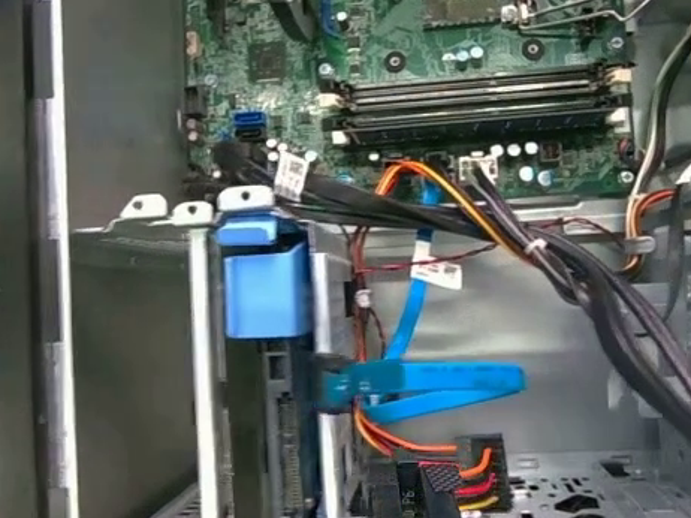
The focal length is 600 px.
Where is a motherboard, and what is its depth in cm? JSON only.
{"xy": [367, 33], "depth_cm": 32.9}
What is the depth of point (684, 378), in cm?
20.9
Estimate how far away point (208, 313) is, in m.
0.191
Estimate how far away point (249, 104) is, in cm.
33.4
